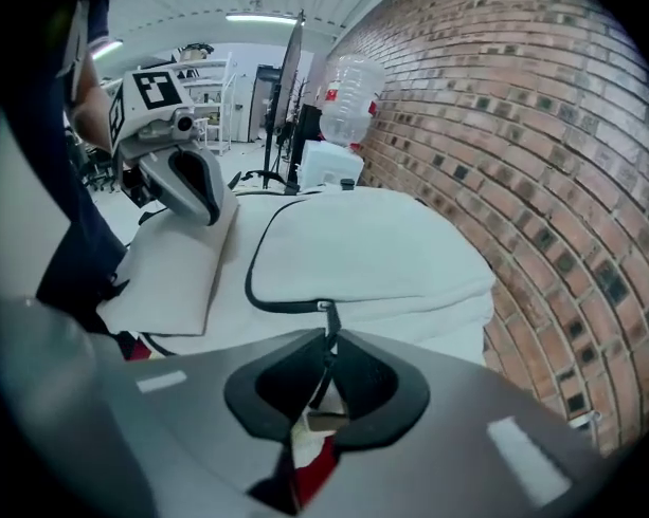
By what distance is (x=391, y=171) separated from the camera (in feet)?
2.18

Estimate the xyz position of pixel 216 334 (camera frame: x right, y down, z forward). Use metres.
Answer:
(-0.100, 0.070, 0.126)

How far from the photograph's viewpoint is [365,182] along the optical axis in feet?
2.90

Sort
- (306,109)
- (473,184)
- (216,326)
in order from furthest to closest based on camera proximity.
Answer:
(306,109) → (473,184) → (216,326)

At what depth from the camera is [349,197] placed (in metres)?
0.28

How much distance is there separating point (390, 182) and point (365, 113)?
0.34 metres

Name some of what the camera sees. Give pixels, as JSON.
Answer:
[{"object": "slider", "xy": [322, 304]}]

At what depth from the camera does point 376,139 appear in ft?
2.46

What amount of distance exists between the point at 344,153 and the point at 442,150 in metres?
0.43

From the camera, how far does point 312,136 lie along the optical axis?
1049 mm

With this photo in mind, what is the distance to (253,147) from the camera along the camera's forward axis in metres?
3.11

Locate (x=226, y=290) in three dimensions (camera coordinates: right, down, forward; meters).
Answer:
(-0.101, 0.032, 0.150)

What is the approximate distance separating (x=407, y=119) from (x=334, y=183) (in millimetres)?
463

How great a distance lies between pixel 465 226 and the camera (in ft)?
1.19

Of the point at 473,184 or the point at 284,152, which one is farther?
the point at 284,152

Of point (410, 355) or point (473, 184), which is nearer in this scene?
point (410, 355)

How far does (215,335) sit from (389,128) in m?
1.00

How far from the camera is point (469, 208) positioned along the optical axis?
343 mm
